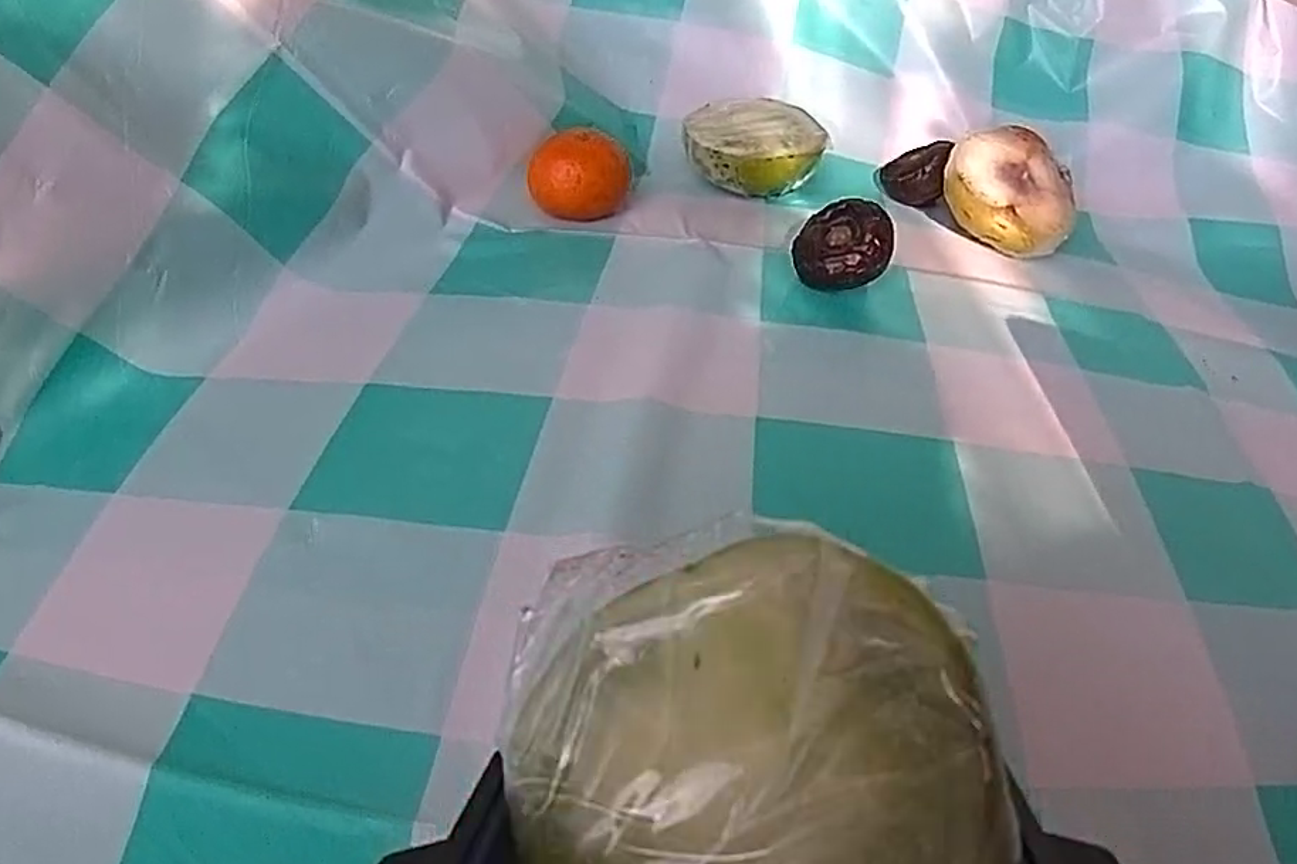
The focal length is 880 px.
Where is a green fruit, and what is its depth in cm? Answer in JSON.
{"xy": [749, 148], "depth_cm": 34.0}
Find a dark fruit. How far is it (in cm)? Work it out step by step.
Location: (843, 244)
Edge pixels: (791, 244), (893, 244)
Size in pixels = 893 − 791 = 102 px
True size ≈ 3.6 cm
Depth = focal length × true size ÷ size in pixels = 880 × 3.6 ÷ 102 = 31.1 cm
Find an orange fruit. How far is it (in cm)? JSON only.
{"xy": [576, 173], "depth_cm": 31.0}
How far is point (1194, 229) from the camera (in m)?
0.400
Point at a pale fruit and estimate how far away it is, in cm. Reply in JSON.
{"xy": [1009, 192], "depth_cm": 33.9}
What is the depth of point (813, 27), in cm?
38.9
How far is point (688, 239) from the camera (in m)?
0.326
